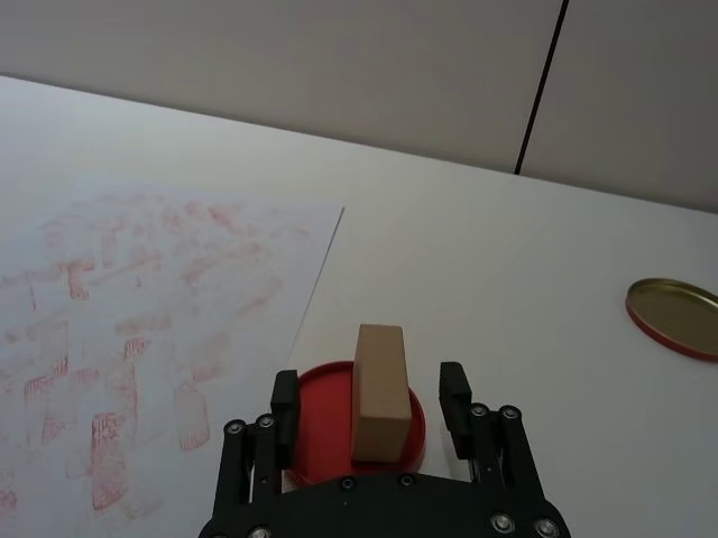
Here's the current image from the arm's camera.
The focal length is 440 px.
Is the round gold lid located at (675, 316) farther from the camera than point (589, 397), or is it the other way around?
the round gold lid located at (675, 316)
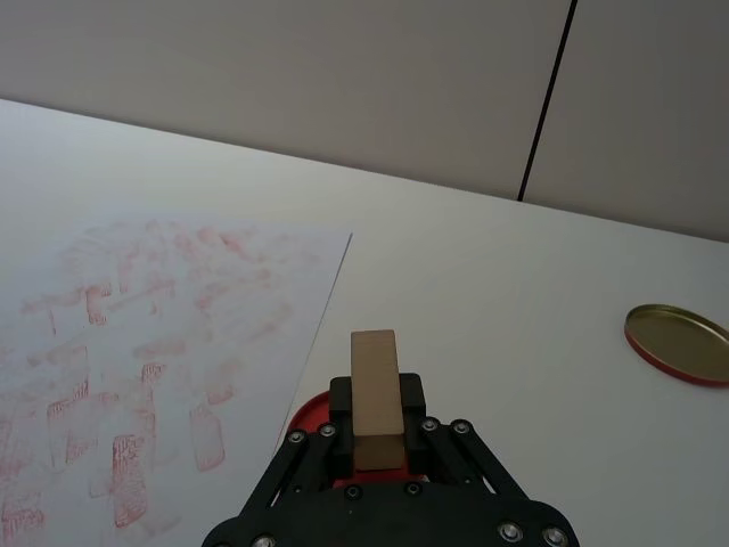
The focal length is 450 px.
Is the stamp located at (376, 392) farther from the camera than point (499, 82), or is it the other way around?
point (499, 82)
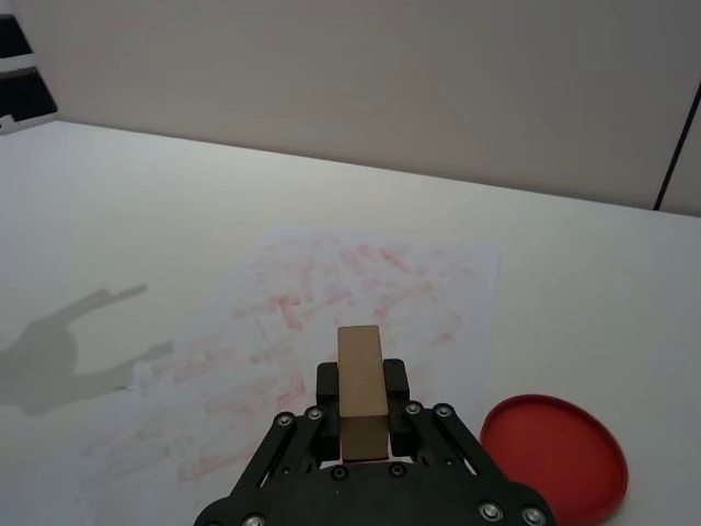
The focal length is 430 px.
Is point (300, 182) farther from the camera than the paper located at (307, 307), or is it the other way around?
point (300, 182)
